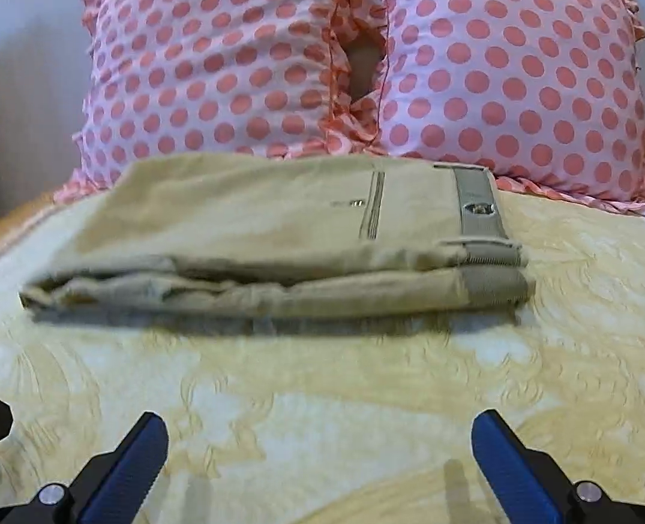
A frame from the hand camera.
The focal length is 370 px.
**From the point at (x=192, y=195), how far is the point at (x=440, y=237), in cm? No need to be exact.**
21 cm

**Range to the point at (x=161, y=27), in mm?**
421 mm

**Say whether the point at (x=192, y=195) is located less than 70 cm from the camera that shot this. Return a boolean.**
True

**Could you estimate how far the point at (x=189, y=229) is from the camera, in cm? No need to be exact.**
26 cm

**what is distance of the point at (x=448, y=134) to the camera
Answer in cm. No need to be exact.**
39 cm

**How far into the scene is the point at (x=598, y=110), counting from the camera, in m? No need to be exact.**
0.32 m

